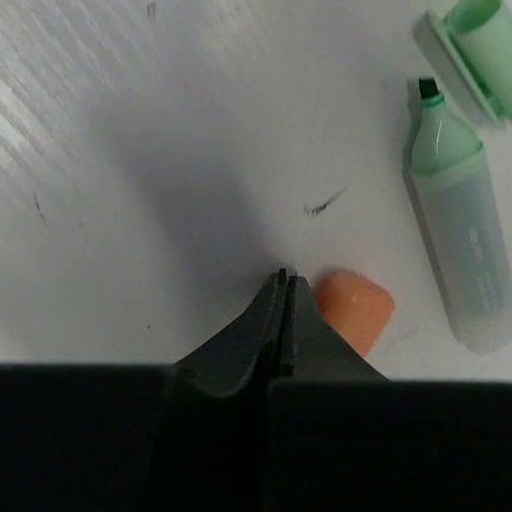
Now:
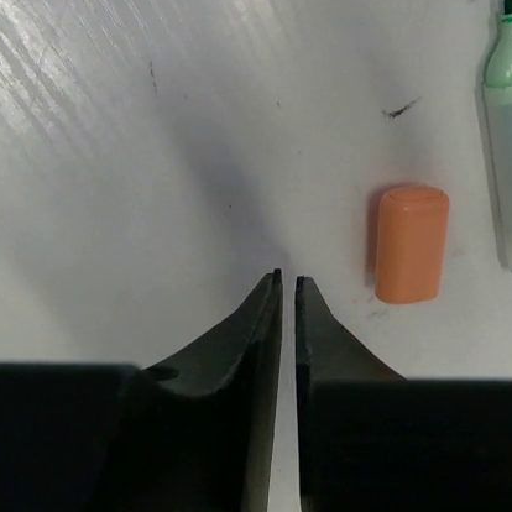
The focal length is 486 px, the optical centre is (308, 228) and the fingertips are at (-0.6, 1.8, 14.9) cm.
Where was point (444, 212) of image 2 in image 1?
[388, 305]
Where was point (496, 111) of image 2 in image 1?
[428, 198]
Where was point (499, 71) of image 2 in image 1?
[424, 156]
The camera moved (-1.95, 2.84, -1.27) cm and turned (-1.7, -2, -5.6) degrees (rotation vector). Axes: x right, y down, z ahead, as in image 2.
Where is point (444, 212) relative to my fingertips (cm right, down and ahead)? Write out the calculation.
In image 1: (388, 305)
Lens distortion: small
Corrected for the turn = (388, 305) rotated by (1.7, 2, 5.6) degrees = (398, 299)
Shift in y = 299 - 212 = 87 px
Pixels from centre = 299 - 228 = 71 px
Depth = (focal length · move down - pixels from centre · move ahead) / shift = (486 · 2.84 - 71 · (-1.27)) / 87 = (1380.24 - (-90.17)) / 87 = 1470.41 / 87 = 16.9 cm
Right of the camera = (x - centre x) · depth / focal length = (444 - 308) · 16.9 / 486 = 4.7 cm
Down from the camera = (y - centre y) · depth / focal length = (212 - 228) · 16.9 / 486 = -0.6 cm
From the fingertips = (right, down, depth) - fingertips = (4.7, -0.6, 16.9) - (-0.6, 1.8, 14.9) = (5.3, -2.4, 2.0) cm
Would closing now pinch that exact spot? no
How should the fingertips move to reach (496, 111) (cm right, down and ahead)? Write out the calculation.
In image 1: (428, 198)
Lens distortion: small
Corrected for the turn = (428, 198) rotated by (1.7, 2, 5.6) degrees = (449, 196)
Shift in y = 196 - 111 = 85 px
Pixels from centre = 196 - 228 = -32 px
Depth = (focal length · move down - pixels from centre · move ahead) / shift = (486 · 2.84 - (-32) · (-1.27)) / 85 = (1380.24 - 40.64) / 85 = 1339.6 / 85 = 15.8 cm
Right of the camera = (x - centre x) · depth / focal length = (496 - 308) · 15.8 / 486 = 6.1 cm
Down from the camera = (y - centre y) · depth / focal length = (111 - 228) · 15.8 / 486 = -3.8 cm
From the fingertips = (right, down, depth) - fingertips = (6.1, -3.8, 15.8) - (-0.6, 1.8, 14.9) = (6.7, -5.6, 0.9) cm
Would closing now pinch that exact spot? no
